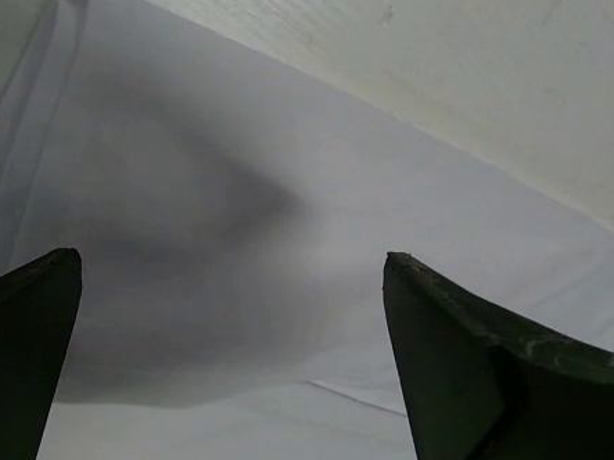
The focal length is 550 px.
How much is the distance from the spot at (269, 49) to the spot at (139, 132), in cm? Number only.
5
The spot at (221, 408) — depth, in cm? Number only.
23
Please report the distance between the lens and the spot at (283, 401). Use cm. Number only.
24
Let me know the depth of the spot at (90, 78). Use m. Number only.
0.14
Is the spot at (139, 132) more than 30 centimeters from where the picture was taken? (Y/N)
N
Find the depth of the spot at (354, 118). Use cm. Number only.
18
